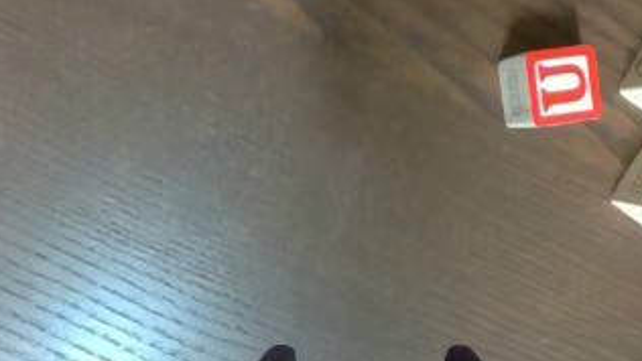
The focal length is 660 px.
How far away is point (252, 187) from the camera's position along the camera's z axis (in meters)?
0.28

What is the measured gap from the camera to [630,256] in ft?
0.98

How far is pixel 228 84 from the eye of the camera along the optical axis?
27.5cm

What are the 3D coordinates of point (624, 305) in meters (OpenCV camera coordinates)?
(0.141, 0.058, 0.299)

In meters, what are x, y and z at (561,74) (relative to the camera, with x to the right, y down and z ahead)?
(0.096, -0.043, 0.257)

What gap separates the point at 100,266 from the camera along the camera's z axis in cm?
27.6

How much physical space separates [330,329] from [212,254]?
0.196 feet

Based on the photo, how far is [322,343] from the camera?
0.29 meters

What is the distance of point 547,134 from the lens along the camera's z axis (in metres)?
0.29

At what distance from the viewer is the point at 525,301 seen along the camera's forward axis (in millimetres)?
294

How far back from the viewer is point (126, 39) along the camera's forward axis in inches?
10.63

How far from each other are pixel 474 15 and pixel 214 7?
0.366ft

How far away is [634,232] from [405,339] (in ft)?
0.39

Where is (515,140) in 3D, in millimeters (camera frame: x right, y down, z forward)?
(87, -18, 288)

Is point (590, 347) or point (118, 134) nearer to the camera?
point (118, 134)

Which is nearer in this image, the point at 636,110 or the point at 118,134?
the point at 118,134

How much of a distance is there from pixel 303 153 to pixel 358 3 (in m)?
0.07

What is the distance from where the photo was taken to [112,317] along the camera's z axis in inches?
10.92
